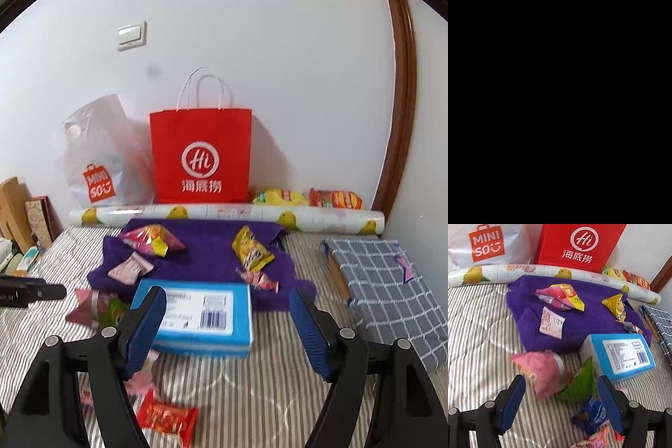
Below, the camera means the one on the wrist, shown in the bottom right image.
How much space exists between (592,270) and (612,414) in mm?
452

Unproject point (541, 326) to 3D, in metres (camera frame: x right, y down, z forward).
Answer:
(-0.033, -0.017, 0.245)

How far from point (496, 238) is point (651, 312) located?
0.55 meters

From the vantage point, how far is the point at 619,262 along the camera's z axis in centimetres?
52.9

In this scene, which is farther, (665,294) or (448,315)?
(665,294)

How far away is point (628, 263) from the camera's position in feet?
1.76

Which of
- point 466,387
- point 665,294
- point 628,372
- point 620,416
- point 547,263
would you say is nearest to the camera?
point 620,416

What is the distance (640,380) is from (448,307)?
50.0 cm

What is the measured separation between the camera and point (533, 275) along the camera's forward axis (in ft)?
1.08

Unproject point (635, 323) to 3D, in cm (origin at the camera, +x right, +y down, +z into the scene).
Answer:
(23.0, -4.1, 37.4)

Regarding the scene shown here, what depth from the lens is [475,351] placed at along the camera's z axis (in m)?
0.21

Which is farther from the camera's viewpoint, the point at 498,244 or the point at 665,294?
the point at 665,294

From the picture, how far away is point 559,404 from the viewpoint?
0.20m

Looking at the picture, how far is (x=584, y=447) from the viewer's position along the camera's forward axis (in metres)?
0.15

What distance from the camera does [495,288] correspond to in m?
0.32

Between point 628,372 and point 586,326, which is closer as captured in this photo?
point 628,372

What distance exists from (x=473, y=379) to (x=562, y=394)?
149 mm

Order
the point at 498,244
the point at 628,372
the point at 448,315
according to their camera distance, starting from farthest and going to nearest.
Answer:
the point at 498,244, the point at 448,315, the point at 628,372

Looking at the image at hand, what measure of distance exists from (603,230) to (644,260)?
0.38m

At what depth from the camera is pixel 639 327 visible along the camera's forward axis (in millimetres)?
359

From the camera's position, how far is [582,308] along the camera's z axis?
28.2 centimetres

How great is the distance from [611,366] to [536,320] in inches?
6.12

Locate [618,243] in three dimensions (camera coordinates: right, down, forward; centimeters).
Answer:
(24.3, -39.3, 43.9)
